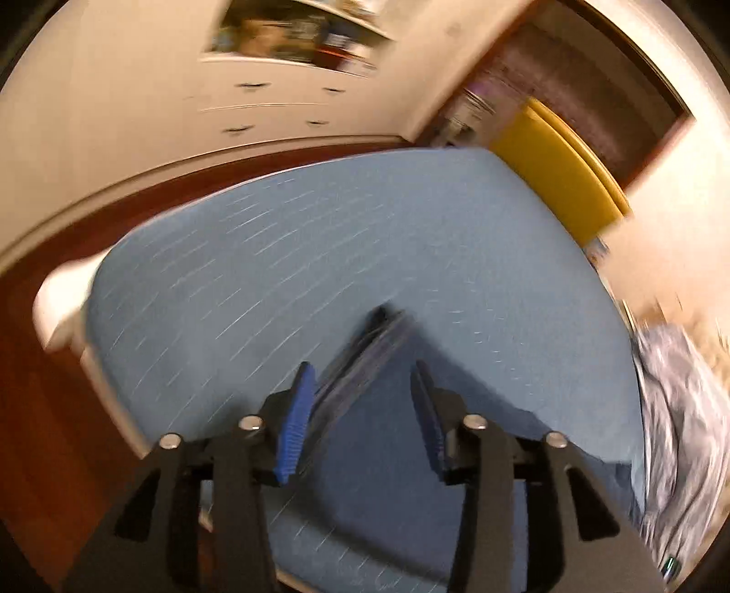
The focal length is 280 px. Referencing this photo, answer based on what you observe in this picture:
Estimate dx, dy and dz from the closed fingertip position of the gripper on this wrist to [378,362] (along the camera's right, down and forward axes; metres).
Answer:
(0.010, 0.011, 0.075)

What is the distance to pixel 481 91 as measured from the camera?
2075 millimetres

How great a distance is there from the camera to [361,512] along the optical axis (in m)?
0.138

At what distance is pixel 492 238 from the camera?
1.538 ft

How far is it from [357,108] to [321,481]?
1811mm

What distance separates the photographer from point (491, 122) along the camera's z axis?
2.614 meters

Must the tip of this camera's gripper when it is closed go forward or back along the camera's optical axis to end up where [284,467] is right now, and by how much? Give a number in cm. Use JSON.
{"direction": "back", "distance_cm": 6.5}

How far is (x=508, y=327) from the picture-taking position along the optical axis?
13.19 inches

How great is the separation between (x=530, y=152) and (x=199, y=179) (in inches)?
65.39

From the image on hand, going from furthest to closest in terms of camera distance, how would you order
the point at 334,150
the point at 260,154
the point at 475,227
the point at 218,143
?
1. the point at 334,150
2. the point at 260,154
3. the point at 218,143
4. the point at 475,227

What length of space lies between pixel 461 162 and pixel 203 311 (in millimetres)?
759

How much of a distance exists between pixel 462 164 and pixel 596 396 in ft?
2.181

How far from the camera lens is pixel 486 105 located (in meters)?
2.344

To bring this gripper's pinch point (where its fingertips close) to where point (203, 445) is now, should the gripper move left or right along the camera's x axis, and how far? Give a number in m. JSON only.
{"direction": "left", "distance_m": 0.050}

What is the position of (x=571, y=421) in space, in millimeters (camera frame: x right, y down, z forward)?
(312, 181, 312)

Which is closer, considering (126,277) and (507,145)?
(126,277)

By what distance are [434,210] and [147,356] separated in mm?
395

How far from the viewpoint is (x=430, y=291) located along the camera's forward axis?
0.933 ft

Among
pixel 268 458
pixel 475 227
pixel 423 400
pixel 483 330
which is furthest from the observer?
pixel 475 227

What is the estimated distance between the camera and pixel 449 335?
26.4 cm

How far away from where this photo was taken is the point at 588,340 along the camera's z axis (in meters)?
0.533

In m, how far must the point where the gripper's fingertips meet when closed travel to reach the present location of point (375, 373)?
0.072

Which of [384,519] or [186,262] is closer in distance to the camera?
[384,519]

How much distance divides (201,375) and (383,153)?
17.23 inches

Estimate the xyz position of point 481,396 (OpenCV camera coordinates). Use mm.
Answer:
(111, 90, 242)

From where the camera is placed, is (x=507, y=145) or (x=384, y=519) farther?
(x=507, y=145)

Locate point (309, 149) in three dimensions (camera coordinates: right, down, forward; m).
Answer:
(-0.334, -0.899, 1.465)
